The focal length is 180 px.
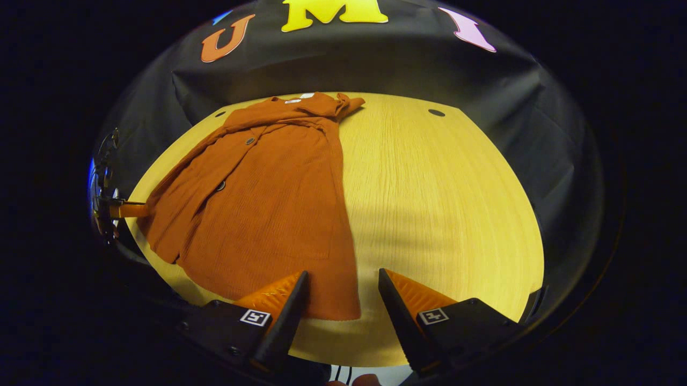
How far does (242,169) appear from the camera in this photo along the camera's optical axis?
0.246 meters

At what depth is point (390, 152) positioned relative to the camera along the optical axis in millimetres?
279

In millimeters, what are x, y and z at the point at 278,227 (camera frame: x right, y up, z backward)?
(-75, -39, -184)

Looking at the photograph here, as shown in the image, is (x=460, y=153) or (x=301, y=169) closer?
(x=301, y=169)

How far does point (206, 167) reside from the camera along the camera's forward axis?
0.249 meters

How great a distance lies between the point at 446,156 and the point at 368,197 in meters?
0.196

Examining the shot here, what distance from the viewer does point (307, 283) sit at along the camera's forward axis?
133mm

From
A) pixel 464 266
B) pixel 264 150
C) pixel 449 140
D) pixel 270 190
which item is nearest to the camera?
pixel 464 266

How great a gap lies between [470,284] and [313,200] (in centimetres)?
22.5

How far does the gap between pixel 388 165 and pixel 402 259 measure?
0.160m

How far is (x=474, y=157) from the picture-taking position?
0.279 meters

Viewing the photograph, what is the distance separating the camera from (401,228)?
18.6cm

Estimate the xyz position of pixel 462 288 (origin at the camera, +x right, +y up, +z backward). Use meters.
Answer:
(0.129, -0.114, -0.130)

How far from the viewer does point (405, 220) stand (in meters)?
0.192

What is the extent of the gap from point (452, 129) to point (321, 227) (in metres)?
0.434

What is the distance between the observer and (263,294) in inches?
3.70

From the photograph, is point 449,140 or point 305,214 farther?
point 449,140

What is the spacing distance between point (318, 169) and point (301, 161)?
0.036m

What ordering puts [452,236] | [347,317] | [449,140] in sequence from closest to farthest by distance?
[347,317] → [452,236] → [449,140]

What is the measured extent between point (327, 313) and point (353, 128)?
0.357 metres

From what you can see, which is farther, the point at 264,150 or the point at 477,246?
the point at 264,150

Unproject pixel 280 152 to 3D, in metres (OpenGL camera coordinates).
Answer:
(-0.110, 0.088, -0.272)

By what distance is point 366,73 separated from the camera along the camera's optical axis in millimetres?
452
